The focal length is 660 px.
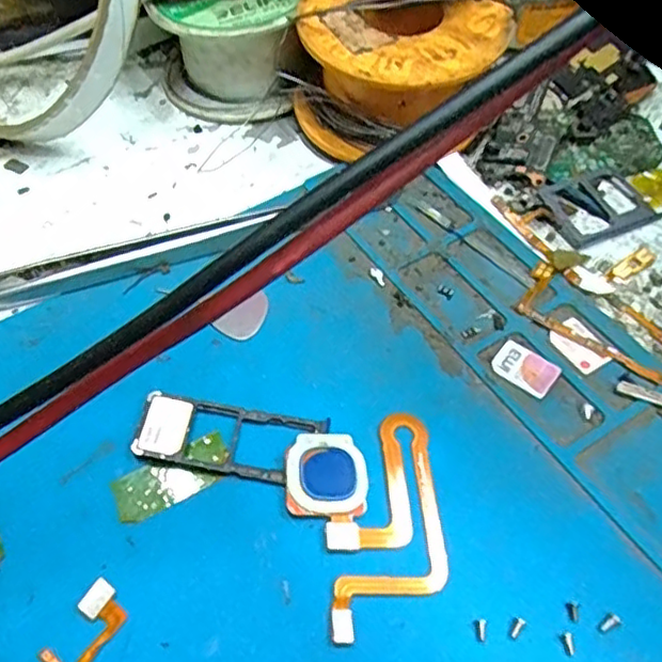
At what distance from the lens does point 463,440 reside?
138 mm

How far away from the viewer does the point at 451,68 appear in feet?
0.523

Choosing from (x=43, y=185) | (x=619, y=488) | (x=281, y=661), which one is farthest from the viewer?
(x=43, y=185)

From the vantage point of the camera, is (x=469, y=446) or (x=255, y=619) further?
(x=469, y=446)

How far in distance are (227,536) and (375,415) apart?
0.128 ft

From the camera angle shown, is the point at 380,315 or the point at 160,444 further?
the point at 380,315

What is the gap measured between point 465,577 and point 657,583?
3.3 cm

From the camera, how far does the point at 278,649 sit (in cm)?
11.3

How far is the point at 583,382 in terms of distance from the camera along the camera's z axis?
147 millimetres

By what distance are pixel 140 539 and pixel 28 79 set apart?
0.159 m

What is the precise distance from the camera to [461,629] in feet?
0.384

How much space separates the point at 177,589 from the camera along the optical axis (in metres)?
0.117

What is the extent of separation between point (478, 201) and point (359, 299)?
45 millimetres

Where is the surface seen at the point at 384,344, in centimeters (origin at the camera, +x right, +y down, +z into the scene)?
(1.1, 0.3, 15.0)

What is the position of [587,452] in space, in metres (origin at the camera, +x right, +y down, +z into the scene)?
(0.049, 0.024, 0.138)

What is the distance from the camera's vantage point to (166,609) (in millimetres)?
115

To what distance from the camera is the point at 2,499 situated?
0.404 ft

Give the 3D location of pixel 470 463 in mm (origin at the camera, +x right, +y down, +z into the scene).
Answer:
(27, 26, 135)

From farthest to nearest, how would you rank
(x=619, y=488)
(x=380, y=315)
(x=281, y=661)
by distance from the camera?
(x=380, y=315)
(x=619, y=488)
(x=281, y=661)

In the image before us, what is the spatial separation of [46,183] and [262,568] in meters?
0.123

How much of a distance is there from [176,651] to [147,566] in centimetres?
1.6

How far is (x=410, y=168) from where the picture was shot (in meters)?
0.092
